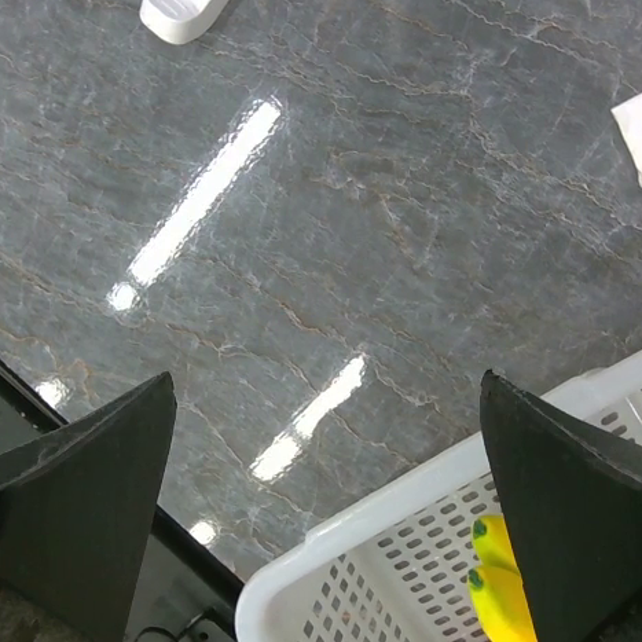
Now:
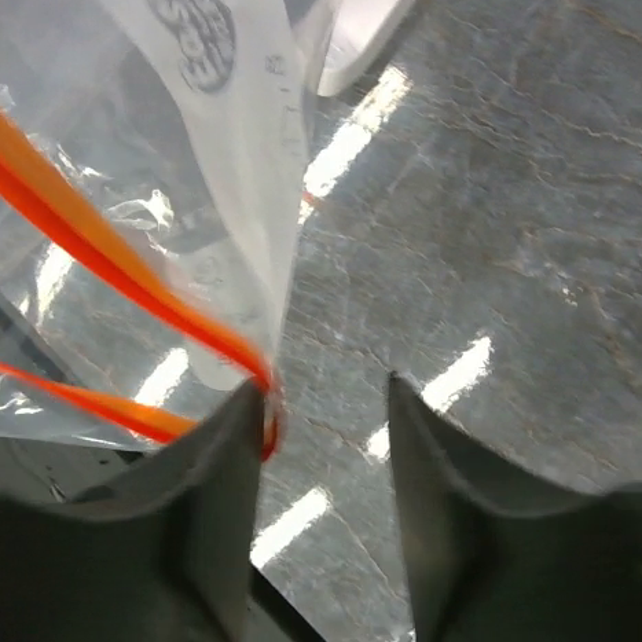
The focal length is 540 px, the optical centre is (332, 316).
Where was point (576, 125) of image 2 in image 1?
[361, 74]
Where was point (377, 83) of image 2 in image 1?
[216, 40]
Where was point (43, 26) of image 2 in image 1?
out of view
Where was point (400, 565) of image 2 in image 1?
[252, 448]
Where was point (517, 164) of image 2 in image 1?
[322, 103]
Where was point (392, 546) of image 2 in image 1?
[245, 431]
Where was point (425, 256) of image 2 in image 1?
[259, 176]
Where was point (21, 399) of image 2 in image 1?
out of view
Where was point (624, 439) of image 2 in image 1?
[413, 312]
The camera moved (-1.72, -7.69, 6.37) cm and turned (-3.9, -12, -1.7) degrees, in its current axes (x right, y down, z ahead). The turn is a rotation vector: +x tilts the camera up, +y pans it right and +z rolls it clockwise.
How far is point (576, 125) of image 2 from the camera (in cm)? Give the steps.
In image 1: (361, 74)
Lens distortion: small
Corrected for the turn = (361, 74) rotated by (3.9, 12, 1.7) degrees = (489, 21)
Parallax in y = 21 − 125 = -104 px
Pixels from centre = 21 − 316 = -295 px
Depth = (focal length × move down − pixels from centre × move ahead) / parallax = (540 × (-7.69) − (-295) × 6.37) / (-104) = (-4152.6 − (-1879.15)) / (-104) = -2273.45 / (-104) = 21.9 cm
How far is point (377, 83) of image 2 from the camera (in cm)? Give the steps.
In image 1: (216, 40)
Lens distortion: small
Corrected for the turn = (216, 40) rotated by (3.9, 12, 1.7) degrees = (338, -3)
Parallax in y = -3 − 83 = -86 px
Pixels from centre = -3 − 316 = -319 px
Depth = (focal length × move down − pixels from centre × move ahead) / parallax = (540 × (-7.69) − (-319) × 6.37) / (-86) = (-4152.6 − (-2032.03)) / (-86) = -2120.57 / (-86) = 24.7 cm
